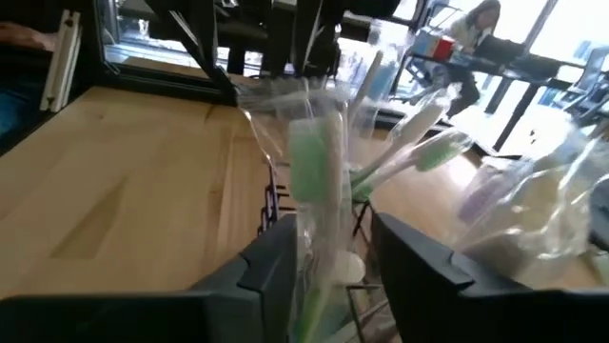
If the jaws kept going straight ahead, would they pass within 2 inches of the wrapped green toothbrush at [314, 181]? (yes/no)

Yes

